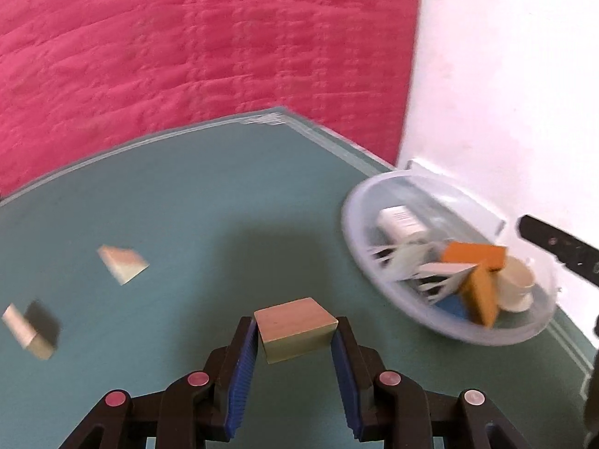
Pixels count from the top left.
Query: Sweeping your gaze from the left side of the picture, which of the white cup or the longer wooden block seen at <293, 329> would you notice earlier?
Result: the longer wooden block
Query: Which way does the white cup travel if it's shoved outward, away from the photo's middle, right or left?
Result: right
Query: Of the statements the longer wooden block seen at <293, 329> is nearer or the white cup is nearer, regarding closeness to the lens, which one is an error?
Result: the white cup is nearer
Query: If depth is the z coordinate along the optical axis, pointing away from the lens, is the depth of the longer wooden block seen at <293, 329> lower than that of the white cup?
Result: yes
